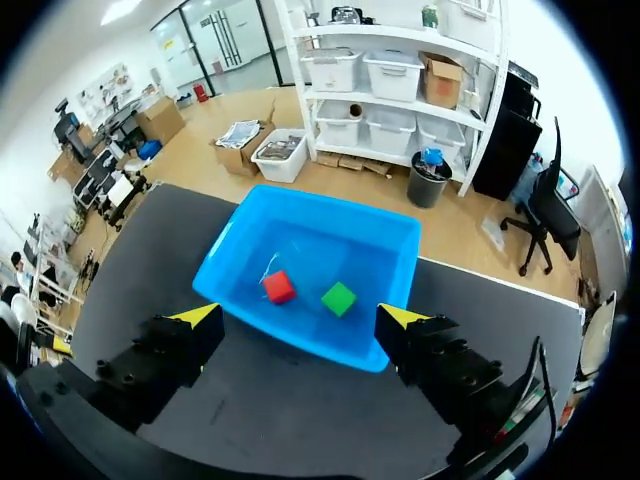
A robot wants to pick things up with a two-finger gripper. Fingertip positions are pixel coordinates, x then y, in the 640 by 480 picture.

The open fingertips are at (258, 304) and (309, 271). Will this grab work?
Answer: No

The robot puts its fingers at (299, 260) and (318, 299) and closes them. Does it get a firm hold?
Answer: No

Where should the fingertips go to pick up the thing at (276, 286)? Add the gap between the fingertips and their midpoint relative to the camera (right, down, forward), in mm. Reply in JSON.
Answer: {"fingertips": [[259, 275], [310, 302]], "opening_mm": 80, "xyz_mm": [-32, 71, 265]}

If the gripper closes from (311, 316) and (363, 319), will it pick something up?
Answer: No

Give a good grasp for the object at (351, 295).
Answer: [[324, 318], [353, 287]]

